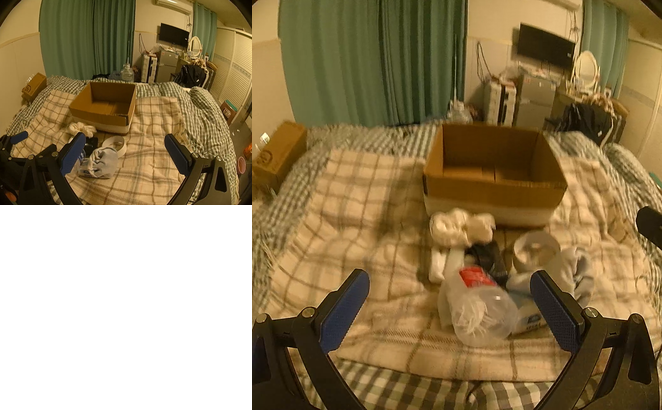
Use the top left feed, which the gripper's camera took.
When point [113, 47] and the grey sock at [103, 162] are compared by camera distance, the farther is point [113, 47].
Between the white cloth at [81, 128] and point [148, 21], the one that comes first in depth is the white cloth at [81, 128].
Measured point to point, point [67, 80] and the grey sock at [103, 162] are 69.2 cm apart.
